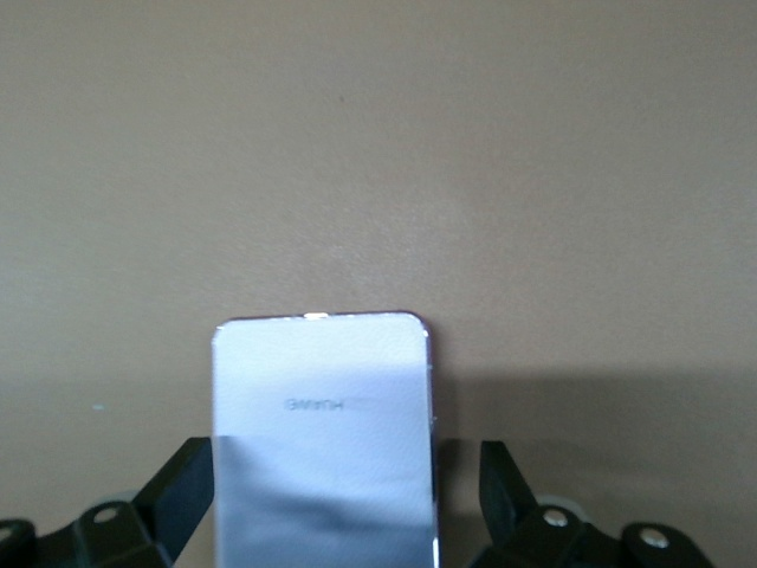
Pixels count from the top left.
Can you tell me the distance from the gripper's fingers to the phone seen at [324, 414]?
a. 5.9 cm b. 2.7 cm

b

